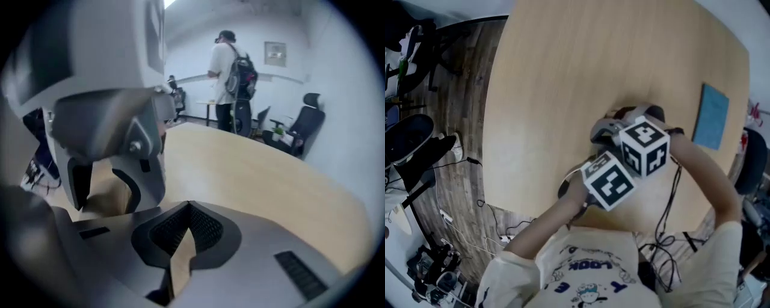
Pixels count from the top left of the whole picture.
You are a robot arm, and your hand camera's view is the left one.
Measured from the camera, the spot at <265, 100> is 1.763 metres away.
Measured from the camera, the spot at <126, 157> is 0.073 metres away.
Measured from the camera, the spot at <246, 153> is 0.253 metres away.
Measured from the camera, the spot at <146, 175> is 0.092 metres away.
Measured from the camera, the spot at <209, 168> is 0.222 metres away.
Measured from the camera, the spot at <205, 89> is 2.496 metres away.
